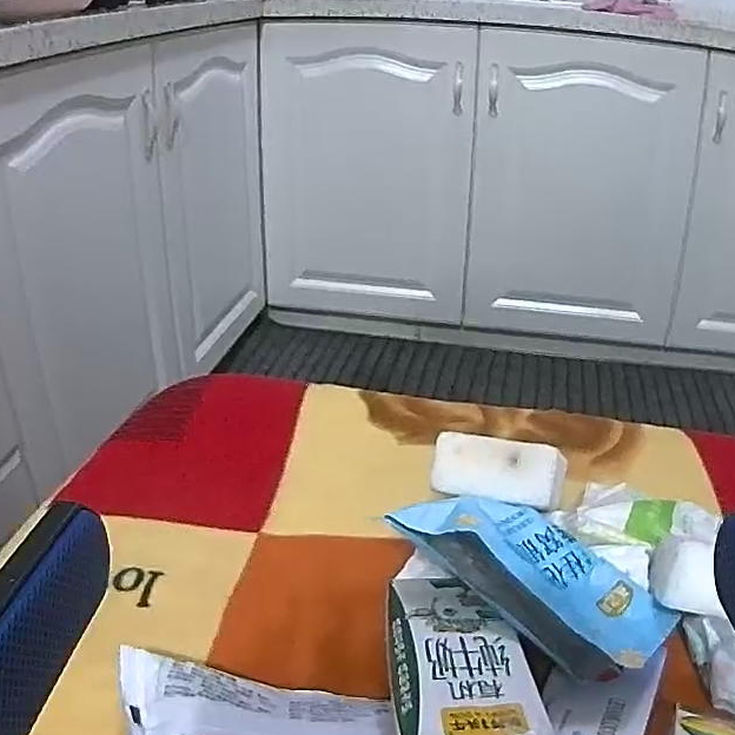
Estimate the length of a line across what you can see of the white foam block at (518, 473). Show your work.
Real span ≈ 6.1 cm
Opposite edges: (432, 459), (566, 481)
Apparent span = √((566 − 432)² + (481 − 459)²) = 136 px
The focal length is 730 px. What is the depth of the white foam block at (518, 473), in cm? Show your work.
Distance = focal length × real span / apparent span = 730 × 6.1 / 136 = 32.7 cm
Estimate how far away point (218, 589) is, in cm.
32.9
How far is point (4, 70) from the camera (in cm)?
67.3
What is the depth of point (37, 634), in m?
0.081
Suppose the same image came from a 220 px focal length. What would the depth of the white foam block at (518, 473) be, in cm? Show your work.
Distance = focal length × real span / apparent span = 220 × 6.1 / 136 = 9.9 cm
